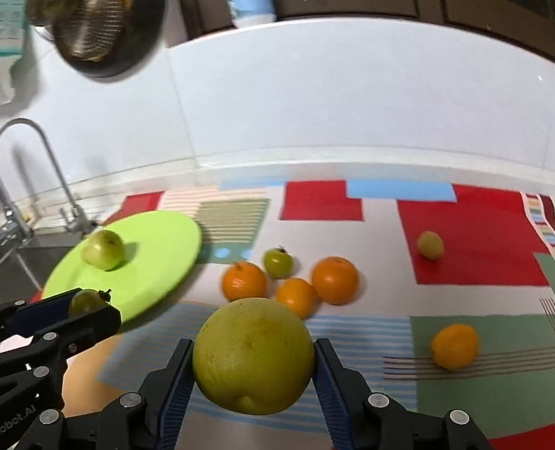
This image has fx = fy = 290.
Depth estimate for the large yellow-green citrus seen at <252, 356>, please. No need to be exact.
Answer: In camera coordinates, the large yellow-green citrus seen at <252, 356> has a depth of 9 centimetres.
camera to the patterned mat seen at <484, 389> distance pls
No need to be exact.
Answer: The patterned mat seen at <484, 389> appears at a camera distance of 15 centimetres.
What's the camera depth reading for the point at <141, 89>? No need to be exact.
Answer: The point at <141, 89> appears at a camera distance of 40 centimetres.
distance camera the point at <288, 207>
No need to be exact.
Answer: The z-distance from the camera to the point at <288, 207> is 38 centimetres.
